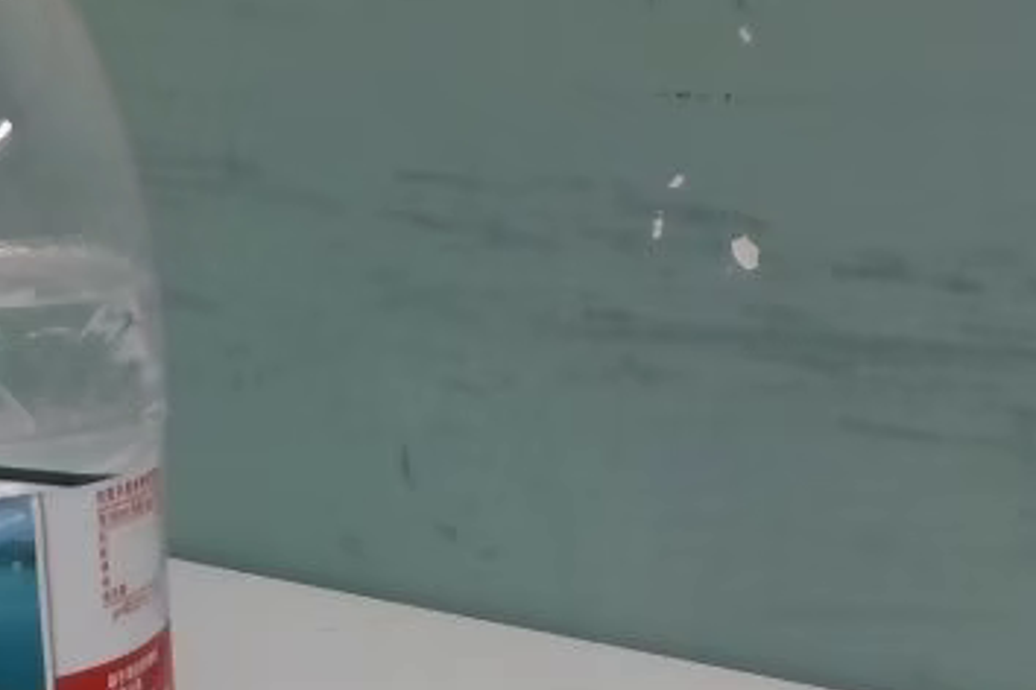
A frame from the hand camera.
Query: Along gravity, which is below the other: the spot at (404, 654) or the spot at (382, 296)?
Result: The spot at (404, 654) is lower.
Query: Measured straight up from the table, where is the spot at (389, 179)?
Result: Its height is 137 millimetres.
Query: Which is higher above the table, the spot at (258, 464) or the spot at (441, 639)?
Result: It's the spot at (258, 464).
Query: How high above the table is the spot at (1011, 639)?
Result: Its height is 24 millimetres.
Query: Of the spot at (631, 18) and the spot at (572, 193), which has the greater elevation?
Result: It's the spot at (631, 18).
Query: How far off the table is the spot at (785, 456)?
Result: Its height is 67 millimetres.
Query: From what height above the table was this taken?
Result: The camera is at 193 millimetres.
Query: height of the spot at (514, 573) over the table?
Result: It's 16 millimetres up.
